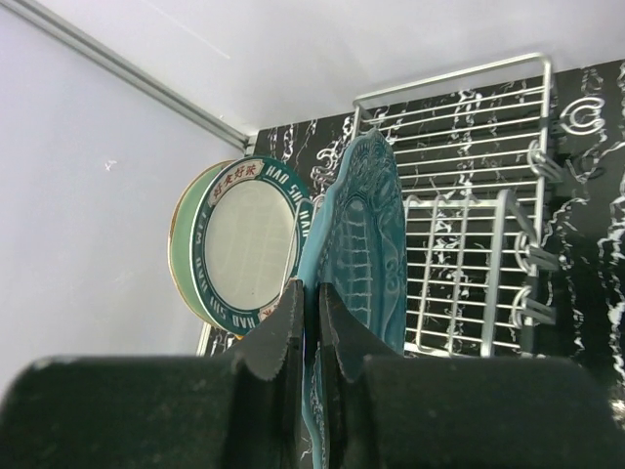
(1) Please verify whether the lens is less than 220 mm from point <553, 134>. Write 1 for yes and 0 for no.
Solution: 0
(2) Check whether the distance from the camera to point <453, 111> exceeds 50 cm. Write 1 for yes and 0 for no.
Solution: 1
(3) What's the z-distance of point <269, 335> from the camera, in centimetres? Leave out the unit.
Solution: 9.0
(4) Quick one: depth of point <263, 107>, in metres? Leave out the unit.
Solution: 0.837
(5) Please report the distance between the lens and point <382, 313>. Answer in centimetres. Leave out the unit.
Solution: 19.7
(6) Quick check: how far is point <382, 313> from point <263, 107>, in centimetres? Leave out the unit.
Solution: 73.4
